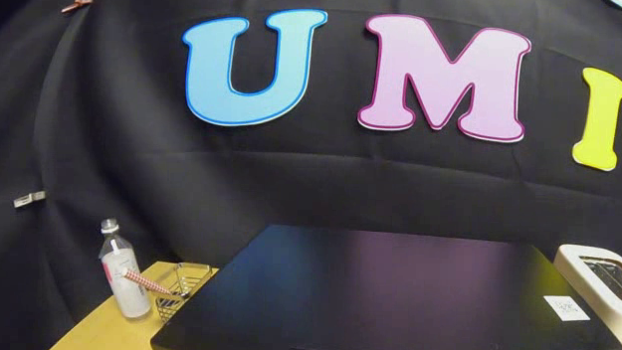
### Find the distance between the spot at pixel (226, 140) and the oven at (376, 299).
(a) 33.6 centimeters
(b) 19.8 centimeters
(c) 57.1 centimeters
(d) 11.7 centimeters
(c) 57.1 centimeters

### Find the distance between the spot at pixel (500, 34) and the spot at pixel (377, 323).
(a) 37.6 centimeters
(b) 73.7 centimeters
(b) 73.7 centimeters

### Find the distance between the spot at pixel (619, 284) and the spot at pixel (512, 108).
(a) 25.8 centimeters
(b) 13.6 centimeters
(c) 49.2 centimeters
(d) 7.1 centimeters
(c) 49.2 centimeters

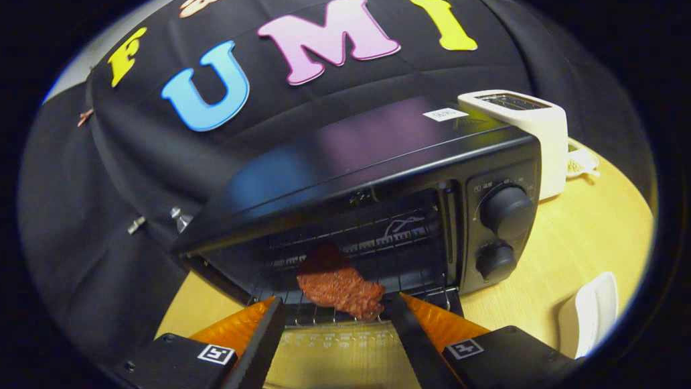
### Find the distance between the spot at pixel (188, 133) and the black toaster oven at (368, 155).
(a) 10.8 centimeters
(b) 38.9 centimeters
(c) 20.5 centimeters
(d) 73.9 centimeters
(d) 73.9 centimeters

### Find the distance between the spot at pixel (273, 169) and the spot at pixel (450, 341).
(a) 51.6 centimeters
(b) 34.1 centimeters
(c) 22.5 centimeters
(d) 78.0 centimeters
(c) 22.5 centimeters

### Find the distance between the spot at pixel (300, 283) and the spot at pixel (419, 152).
(a) 17.8 centimeters
(b) 42.3 centimeters
(c) 27.5 centimeters
(d) 11.6 centimeters
(a) 17.8 centimeters

